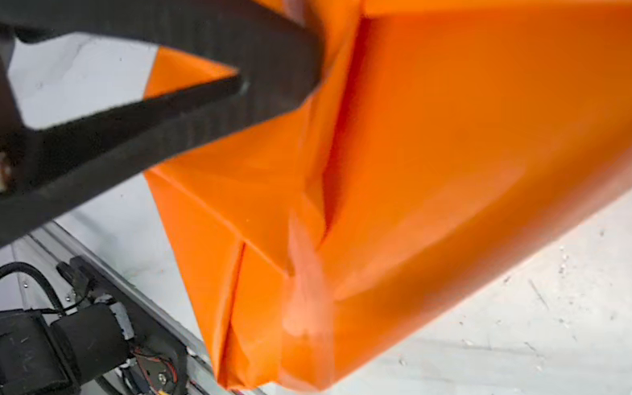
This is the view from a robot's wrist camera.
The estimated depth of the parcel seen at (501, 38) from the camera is 8.1cm.
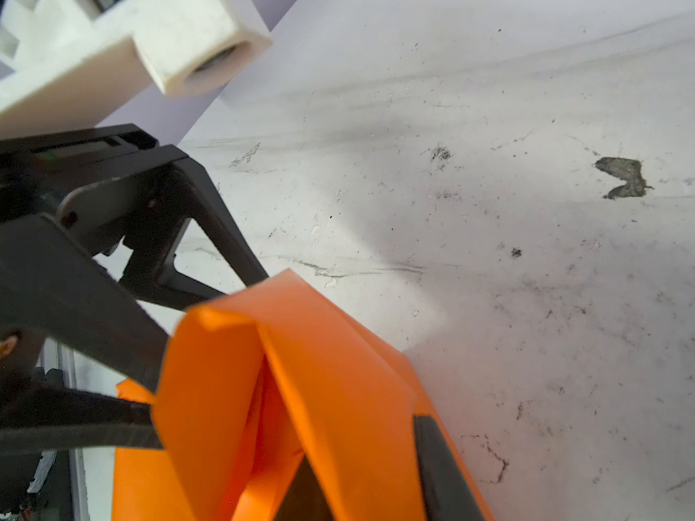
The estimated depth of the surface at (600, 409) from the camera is 17.5cm.
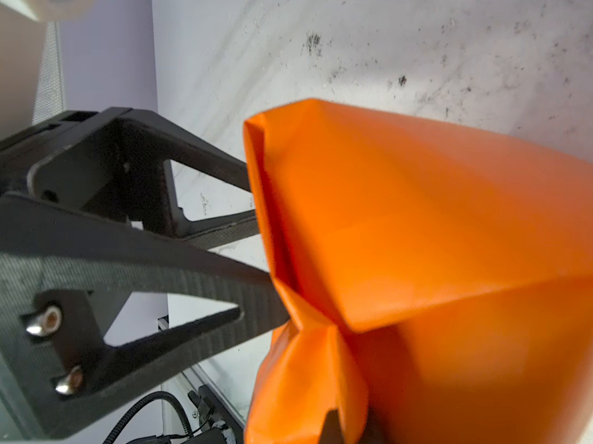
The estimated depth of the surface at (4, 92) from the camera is 12.8cm.
